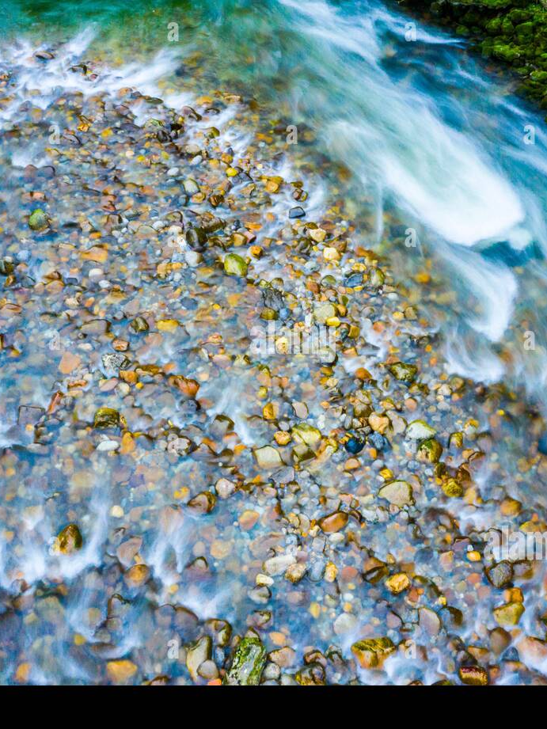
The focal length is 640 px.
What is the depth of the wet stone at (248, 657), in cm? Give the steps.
Edges: (250, 630), (234, 685)
Real size: about 39.3 cm
Apparent size = sqrt((250 - 234)^2 + (685 - 630)^2) = 57 px
Distance from the camera = focal length * real size / apparent size = 640 * 39.3 / 57 = 441.3 cm
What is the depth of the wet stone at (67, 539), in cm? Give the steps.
Edges: (69, 523), (69, 554)
Real size: about 23.5 cm
Apparent size = 554 - 523 = 31 px
Distance from the camera = focal length * real size / apparent size = 640 * 23.5 / 31 = 485.2 cm
